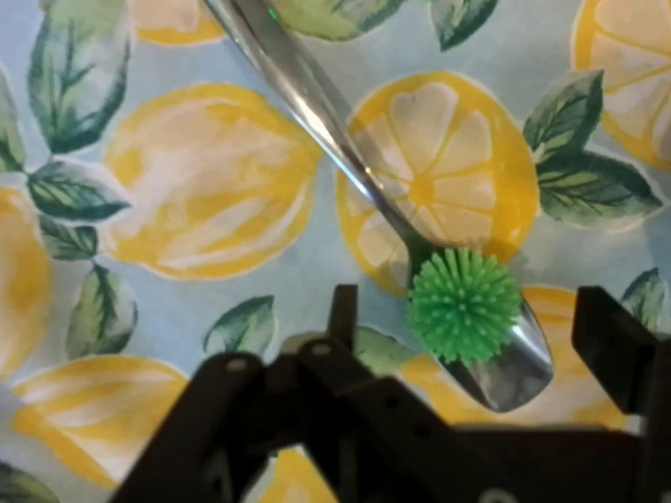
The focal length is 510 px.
Operator: Give the depth of the point at x=196, y=350 relative to the camera. Round it.
Robot: 20 cm
Operator: Compute the depth of the point at x=451, y=136 in camera coordinates. Round it.
Robot: 18 cm
Operator: Looking at this photo, what's the depth of the silver spoon at x=329, y=125? Round it.
Robot: 18 cm
Operator: Along the viewing direction, how far away is the point at x=555, y=26? Round it.
Robot: 17 cm
Operator: Let me know the depth of the spiky green ball at x=463, y=305. Round it.
Robot: 16 cm
Operator: Tell me the distance from the camera to the point at x=256, y=58. Round it.
Robot: 18 cm
Operator: Estimate how far the point at x=196, y=350 lies from the silver spoon at x=329, y=125 in the physical scene. Round it.
Robot: 10 cm
